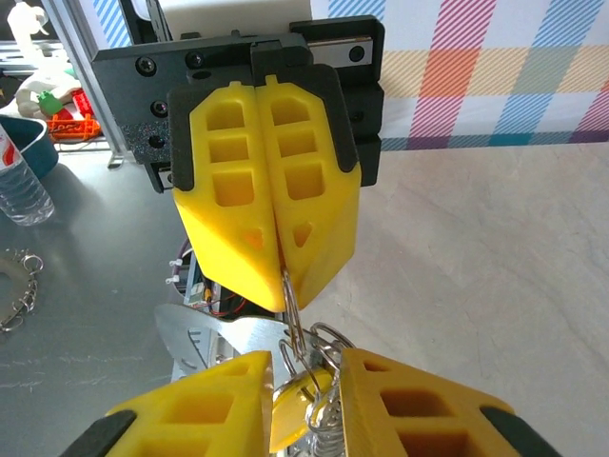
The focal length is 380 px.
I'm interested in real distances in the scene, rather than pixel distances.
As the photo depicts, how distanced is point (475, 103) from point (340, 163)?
71.7cm

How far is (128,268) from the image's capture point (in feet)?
1.721

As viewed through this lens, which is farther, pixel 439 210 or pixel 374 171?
pixel 439 210

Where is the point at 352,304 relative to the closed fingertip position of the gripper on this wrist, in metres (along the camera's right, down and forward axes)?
(0.067, 0.062, 0.394)

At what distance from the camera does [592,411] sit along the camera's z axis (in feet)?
1.304

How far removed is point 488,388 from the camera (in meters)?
0.415

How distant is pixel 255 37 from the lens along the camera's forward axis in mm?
131

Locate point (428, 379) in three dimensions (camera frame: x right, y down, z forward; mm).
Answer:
(25, 29, 73)

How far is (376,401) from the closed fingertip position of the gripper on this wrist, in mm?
29

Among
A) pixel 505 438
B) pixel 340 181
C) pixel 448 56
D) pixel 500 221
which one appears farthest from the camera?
pixel 448 56

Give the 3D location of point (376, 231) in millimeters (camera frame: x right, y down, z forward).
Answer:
(116, 3, 569)

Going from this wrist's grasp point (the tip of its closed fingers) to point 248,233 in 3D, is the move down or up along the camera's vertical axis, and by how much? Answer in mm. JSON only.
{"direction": "up", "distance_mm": 34}

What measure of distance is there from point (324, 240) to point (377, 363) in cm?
3.1

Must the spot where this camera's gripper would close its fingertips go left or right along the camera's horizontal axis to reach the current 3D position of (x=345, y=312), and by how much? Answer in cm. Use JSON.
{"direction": "right", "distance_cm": 5.7}

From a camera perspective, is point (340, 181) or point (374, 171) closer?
point (340, 181)

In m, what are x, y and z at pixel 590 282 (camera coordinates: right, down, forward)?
(0.396, 0.071, 0.505)

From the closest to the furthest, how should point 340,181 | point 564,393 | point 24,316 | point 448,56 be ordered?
point 340,181 < point 564,393 < point 24,316 < point 448,56

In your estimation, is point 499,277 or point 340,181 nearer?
point 340,181

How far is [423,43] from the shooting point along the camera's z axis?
612mm

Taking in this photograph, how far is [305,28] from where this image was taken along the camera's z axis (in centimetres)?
13.8

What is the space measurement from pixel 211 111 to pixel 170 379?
0.395m

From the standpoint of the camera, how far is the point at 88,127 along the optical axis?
0.745 meters

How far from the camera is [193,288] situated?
50.3 cm

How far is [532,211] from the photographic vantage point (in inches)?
23.38

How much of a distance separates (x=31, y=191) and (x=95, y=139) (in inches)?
8.51

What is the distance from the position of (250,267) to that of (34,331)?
0.501 m

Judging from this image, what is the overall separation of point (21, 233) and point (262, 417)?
651 mm
